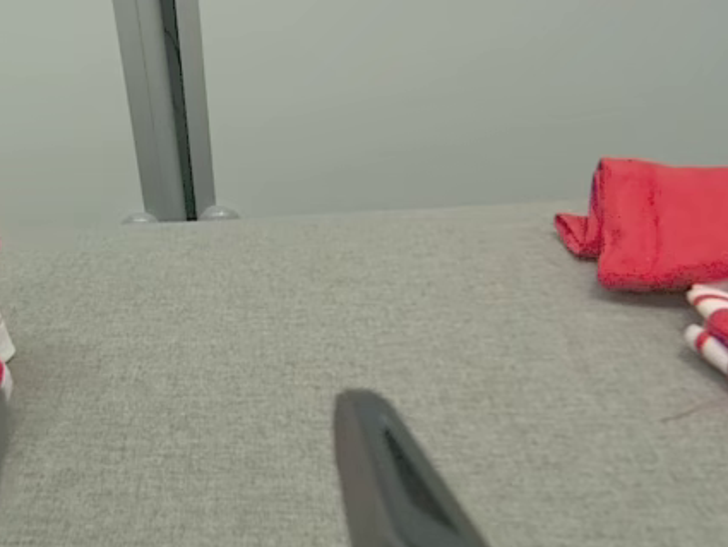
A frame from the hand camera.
what depth is pixel (124, 261) at
Answer in a sentence.
The distance from the camera to pixel (124, 261) is 37.8 centimetres.
what depth is pixel (81, 28) at
Answer in a sentence.
The distance from the camera to pixel (81, 28) is 63.6 centimetres.
what depth is pixel (271, 100) at
Answer in a sentence.
The distance from the camera to pixel (271, 100) is 67.7 centimetres.
